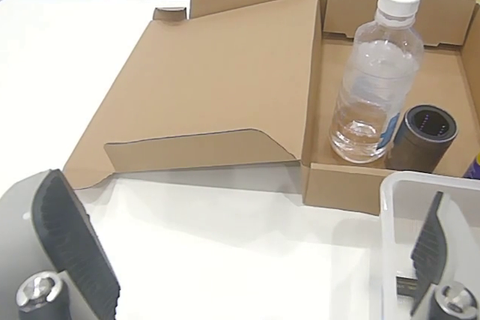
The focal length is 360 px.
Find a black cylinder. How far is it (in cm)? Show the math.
Location: (427, 130)
Edge pixels: (398, 129), (443, 153)
Size in pixels = √((443 - 398)² + (153 - 129)²) = 51 px
Physical size ≈ 4.7 cm
Depth = focal length × physical size / size in pixels = 360 × 4.7 / 51 = 33.2 cm
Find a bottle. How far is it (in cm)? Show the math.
Location: (387, 48)
Edge pixels: (346, 64), (412, 82)
Size in pixels = √((412 - 346)² + (82 - 64)²) = 68 px
Physical size ≈ 5.9 cm
Depth = focal length × physical size / size in pixels = 360 × 5.9 / 68 = 31.2 cm
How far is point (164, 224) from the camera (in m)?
0.36
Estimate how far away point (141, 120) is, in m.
0.42
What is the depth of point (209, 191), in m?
0.39
